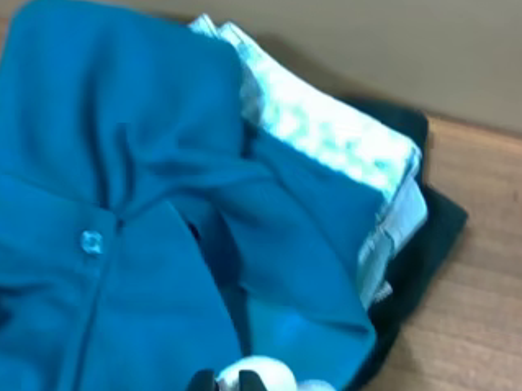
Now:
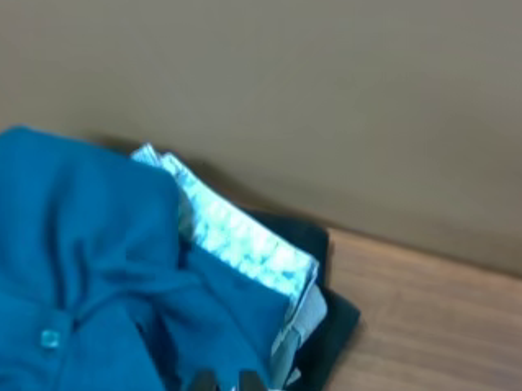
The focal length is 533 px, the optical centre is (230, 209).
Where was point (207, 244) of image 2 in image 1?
[277, 130]
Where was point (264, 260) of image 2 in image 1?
[350, 147]
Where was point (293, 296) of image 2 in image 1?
[387, 191]
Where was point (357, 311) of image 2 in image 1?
[464, 214]
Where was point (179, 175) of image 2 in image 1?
[242, 48]
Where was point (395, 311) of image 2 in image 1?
[510, 216]
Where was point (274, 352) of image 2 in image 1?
[361, 259]
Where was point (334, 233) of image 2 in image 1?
[435, 122]
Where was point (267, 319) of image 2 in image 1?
[353, 219]
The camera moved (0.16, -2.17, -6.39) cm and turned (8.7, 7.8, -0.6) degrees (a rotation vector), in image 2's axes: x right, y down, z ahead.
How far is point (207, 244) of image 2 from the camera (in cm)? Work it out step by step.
Match in image 1: (277, 130)
Lens distortion: small
Without the rotation = (277, 130) rotated by (-8.7, -7.8, 0.6) degrees = (204, 212)
Disparity in y = 212 − 244 = -32 px
Pixels from centre = 212 − 209 = 3 px
Depth = (focal length × move down − pixels from centre × move ahead) ÷ disparity = (533 × (-2.17) − 3 × (-6.39)) ÷ (-32) = (-1156.61 − (-19.17)) ÷ (-32) = -1137.44 ÷ (-32) = 35.5 cm
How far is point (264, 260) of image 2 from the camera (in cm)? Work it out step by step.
Match in image 1: (350, 147)
Lens distortion: small
Without the rotation = (350, 147) rotated by (-8.7, -7.8, 0.6) degrees = (275, 230)
Disparity in y = 230 − 260 = -30 px
Pixels from centre = 230 − 209 = 21 px
Depth = (focal length × move down − pixels from centre × move ahead) ÷ disparity = (533 × (-2.17) − 21 × (-6.39)) ÷ (-30) = (-1156.61 − (-134.19)) ÷ (-30) = -1022.42 ÷ (-30) = 34.1 cm
